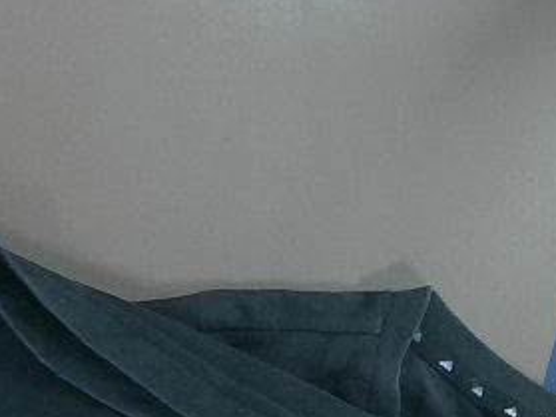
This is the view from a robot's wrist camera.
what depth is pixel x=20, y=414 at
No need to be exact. 319 millimeters
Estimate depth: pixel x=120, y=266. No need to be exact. 345 millimeters
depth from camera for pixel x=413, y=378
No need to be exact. 407 millimeters
